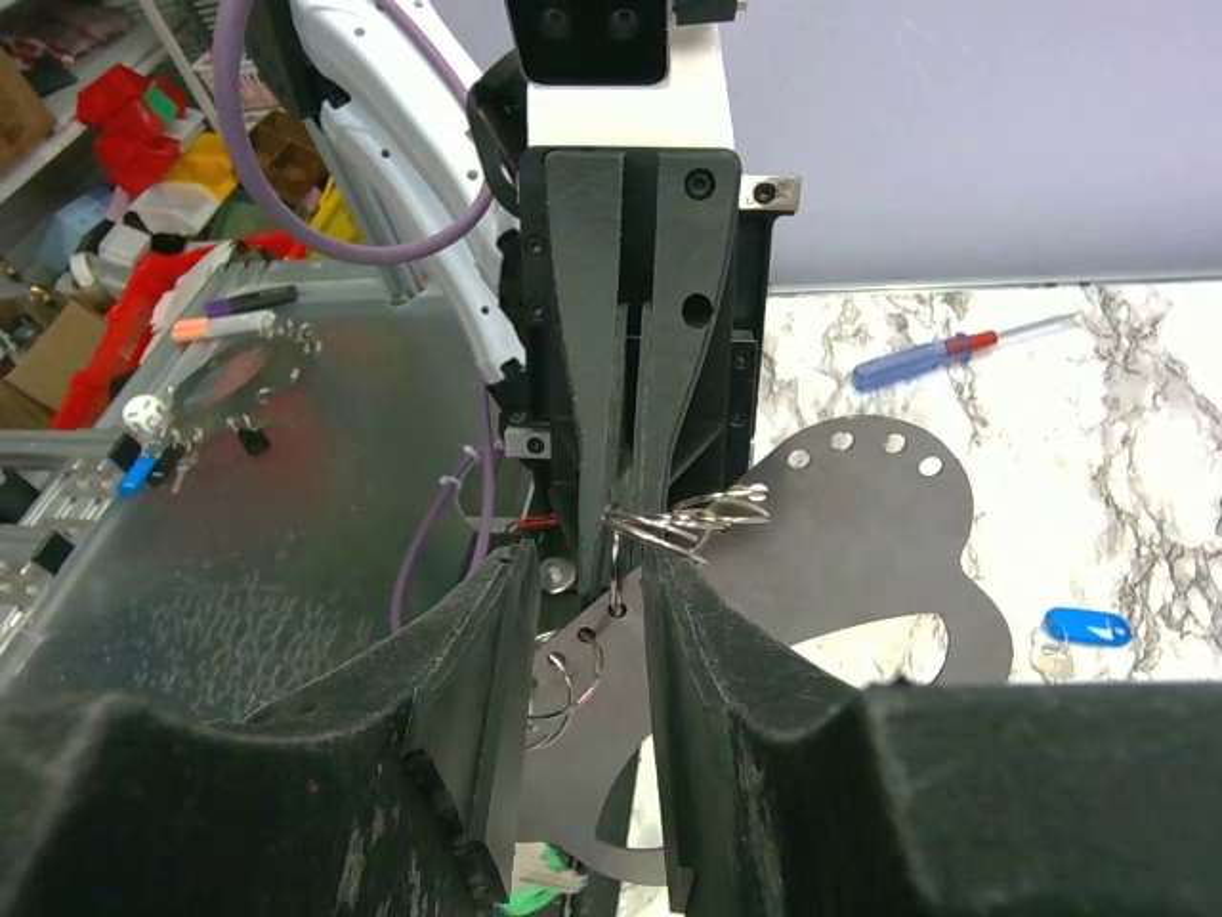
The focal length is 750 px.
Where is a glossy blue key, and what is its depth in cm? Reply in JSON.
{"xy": [1075, 625], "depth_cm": 45.7}
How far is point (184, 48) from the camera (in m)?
2.168
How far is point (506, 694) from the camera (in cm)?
10.7
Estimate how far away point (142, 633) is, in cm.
59.3
